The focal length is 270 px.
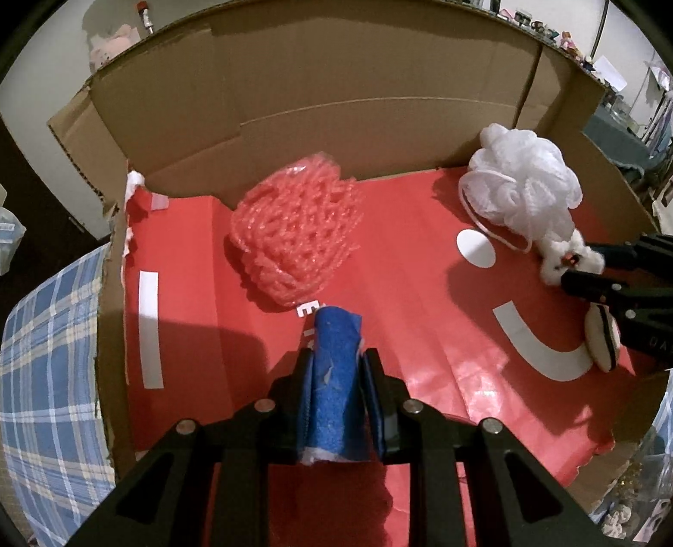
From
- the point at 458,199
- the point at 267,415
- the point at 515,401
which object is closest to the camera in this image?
the point at 267,415

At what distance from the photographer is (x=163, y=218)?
13.0cm

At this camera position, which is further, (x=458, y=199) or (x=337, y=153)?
(x=458, y=199)

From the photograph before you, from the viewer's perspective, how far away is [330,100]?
12.5cm

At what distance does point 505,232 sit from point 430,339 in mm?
106

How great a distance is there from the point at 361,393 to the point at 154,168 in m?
0.161

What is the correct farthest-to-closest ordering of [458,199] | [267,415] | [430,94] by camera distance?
[458,199]
[430,94]
[267,415]

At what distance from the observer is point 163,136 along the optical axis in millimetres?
105

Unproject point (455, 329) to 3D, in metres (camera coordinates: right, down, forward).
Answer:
(0.067, 0.031, 0.136)

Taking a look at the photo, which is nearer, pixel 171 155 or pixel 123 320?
pixel 123 320

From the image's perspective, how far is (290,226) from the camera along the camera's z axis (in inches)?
4.69

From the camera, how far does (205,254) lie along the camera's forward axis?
133mm

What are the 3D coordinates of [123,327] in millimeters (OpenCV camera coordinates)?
(-88, 21, 81)

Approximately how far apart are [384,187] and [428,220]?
0.041m

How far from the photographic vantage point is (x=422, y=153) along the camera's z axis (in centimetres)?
17.9

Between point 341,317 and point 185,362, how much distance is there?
7.9cm

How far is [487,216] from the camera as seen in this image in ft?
0.523

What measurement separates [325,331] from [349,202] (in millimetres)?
66

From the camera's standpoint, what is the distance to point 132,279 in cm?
9.9

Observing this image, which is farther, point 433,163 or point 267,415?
point 433,163

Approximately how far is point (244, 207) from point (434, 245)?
116 millimetres

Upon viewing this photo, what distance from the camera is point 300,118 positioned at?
0.130 metres

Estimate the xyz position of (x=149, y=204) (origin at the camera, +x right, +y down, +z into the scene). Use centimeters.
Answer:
(-11.0, -4.2, 12.5)
